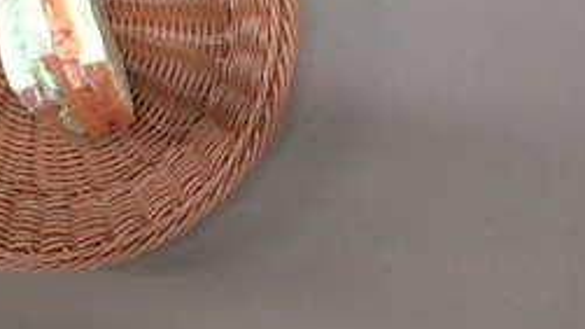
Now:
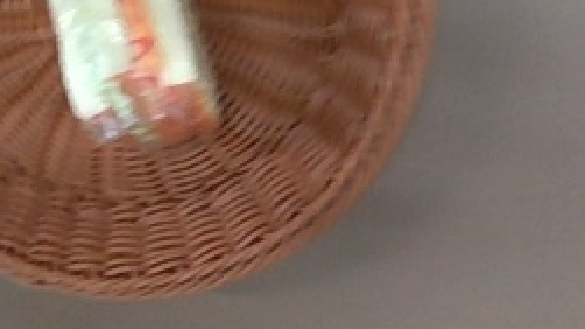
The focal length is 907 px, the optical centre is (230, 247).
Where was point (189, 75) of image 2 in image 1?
[102, 57]
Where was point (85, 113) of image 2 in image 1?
[17, 88]
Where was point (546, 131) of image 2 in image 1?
[407, 117]
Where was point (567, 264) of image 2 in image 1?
[436, 232]
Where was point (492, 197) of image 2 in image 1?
[368, 176]
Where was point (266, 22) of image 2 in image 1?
[169, 32]
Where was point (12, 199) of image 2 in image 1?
out of view
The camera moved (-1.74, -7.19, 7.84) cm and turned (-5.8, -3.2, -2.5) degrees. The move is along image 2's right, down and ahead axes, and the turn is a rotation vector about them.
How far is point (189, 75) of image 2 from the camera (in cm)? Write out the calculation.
Same point in image 1: (102, 57)
Lens distortion: small
With the camera's turn undone = (102, 57) rotated by (5.8, 3.2, 2.5) degrees = (161, -44)
Shift in y = -44 - 75 = -119 px
Pixels from centre = -44 - 247 = -291 px
Depth = (focal length * move down - pixels from centre * move ahead) / shift = (907 * (-7.19) - (-291) * 7.84) / (-119) = (-6521.33 - (-2281.44)) / (-119) = -4239.89 / (-119) = 35.6 cm
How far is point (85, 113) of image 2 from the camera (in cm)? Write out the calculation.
Same point in image 1: (17, 88)
Lens distortion: small
With the camera's turn undone = (17, 88) rotated by (5.8, 3.2, 2.5) degrees = (75, -15)
Shift in y = -15 - 113 = -128 px
Pixels from centre = -15 - 247 = -262 px
Depth = (focal length * move down - pixels from centre * move ahead) / shift = (907 * (-7.19) - (-262) * 7.84) / (-128) = (-6521.33 - (-2054.08)) / (-128) = -4467.25 / (-128) = 34.9 cm
